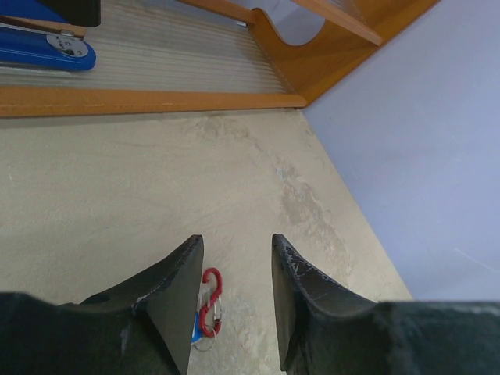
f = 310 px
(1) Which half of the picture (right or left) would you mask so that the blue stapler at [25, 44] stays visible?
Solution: Right.
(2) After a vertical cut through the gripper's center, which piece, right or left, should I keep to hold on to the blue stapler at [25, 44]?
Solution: Left.
